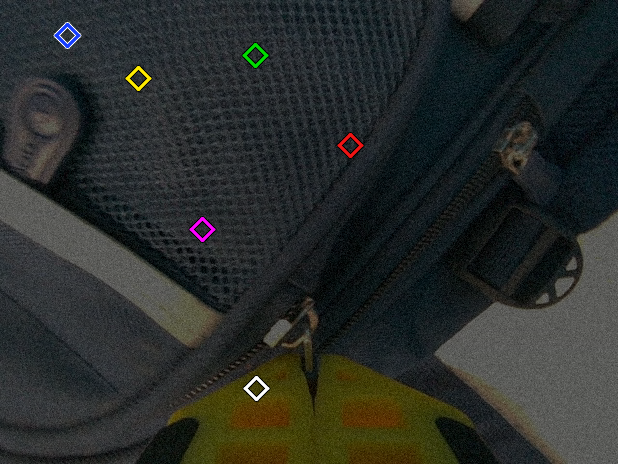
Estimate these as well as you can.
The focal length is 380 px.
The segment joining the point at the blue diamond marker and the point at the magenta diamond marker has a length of 1.9 inches.
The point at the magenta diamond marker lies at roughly 3.2 inches from the camera.
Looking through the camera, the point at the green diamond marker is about 3.0 inches away.
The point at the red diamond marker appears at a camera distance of 3.1 inches.
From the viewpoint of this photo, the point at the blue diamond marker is 3.0 inches away.
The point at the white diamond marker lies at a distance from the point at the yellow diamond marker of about 2.6 inches.
